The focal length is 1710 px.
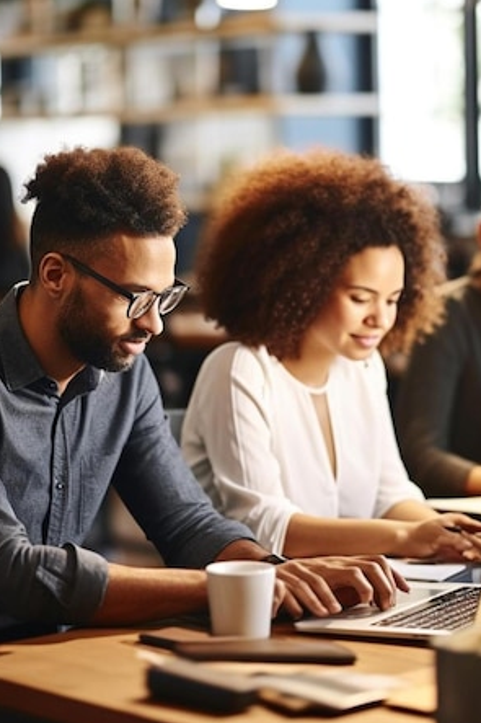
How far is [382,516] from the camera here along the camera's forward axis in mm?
3333

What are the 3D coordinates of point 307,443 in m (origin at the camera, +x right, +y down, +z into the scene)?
(0.13, 0.15, 3.22)

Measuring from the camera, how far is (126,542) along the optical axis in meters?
7.64

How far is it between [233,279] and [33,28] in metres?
7.83

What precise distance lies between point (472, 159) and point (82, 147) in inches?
290

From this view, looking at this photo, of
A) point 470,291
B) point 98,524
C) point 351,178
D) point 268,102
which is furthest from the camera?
point 268,102

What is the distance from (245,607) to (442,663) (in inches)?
20.0

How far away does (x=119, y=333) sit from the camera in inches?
97.5

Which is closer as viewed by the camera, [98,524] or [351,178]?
[351,178]

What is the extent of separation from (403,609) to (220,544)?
363 mm

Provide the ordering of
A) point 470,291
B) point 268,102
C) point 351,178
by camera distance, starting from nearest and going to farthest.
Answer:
point 351,178 → point 470,291 → point 268,102

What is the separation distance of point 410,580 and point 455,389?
1.53 m

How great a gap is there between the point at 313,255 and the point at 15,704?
141 cm

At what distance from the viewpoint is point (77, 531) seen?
2.62 m

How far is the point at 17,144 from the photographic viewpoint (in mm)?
11871

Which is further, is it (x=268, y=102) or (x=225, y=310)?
(x=268, y=102)

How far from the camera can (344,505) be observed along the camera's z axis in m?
3.30

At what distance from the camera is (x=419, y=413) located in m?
3.98

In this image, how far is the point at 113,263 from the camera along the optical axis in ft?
8.18

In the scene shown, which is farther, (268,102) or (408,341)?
(268,102)

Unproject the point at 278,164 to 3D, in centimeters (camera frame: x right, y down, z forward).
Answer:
(7, -38, 332)

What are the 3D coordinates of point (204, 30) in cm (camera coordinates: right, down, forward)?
(-20, -185, 953)

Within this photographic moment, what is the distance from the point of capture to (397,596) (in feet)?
7.98
